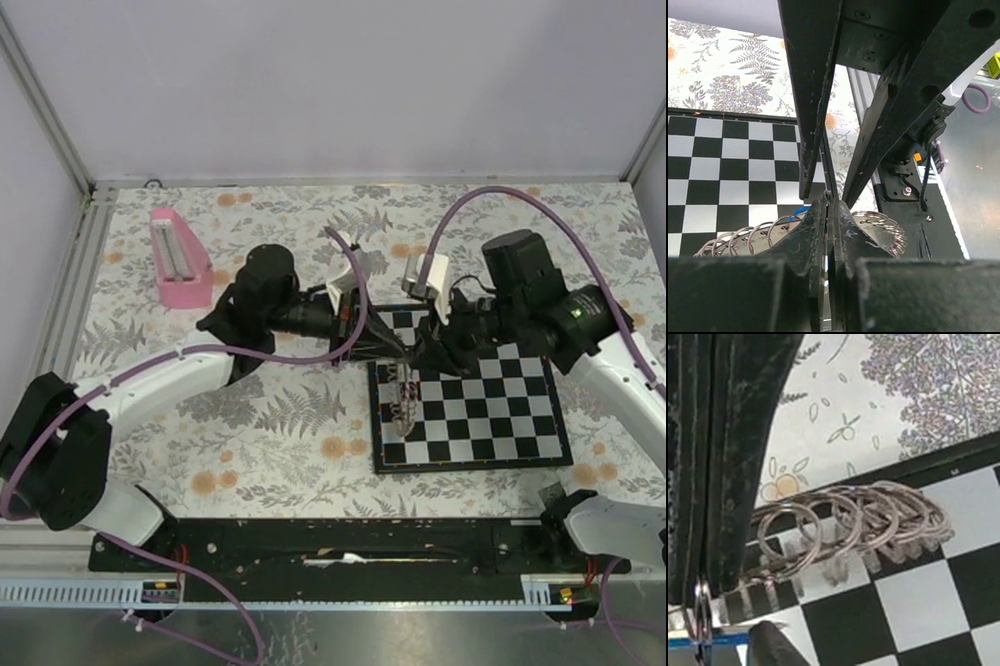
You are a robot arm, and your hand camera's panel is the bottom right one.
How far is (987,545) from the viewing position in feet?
1.197

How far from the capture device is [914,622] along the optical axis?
0.356 metres

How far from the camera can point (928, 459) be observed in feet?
1.212

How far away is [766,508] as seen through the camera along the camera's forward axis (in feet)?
1.162

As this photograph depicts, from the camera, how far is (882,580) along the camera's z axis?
35.8 cm

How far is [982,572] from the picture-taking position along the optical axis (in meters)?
0.363

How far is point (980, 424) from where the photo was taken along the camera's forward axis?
15.55 inches

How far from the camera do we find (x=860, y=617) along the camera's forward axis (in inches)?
13.95

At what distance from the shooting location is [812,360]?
0.392m
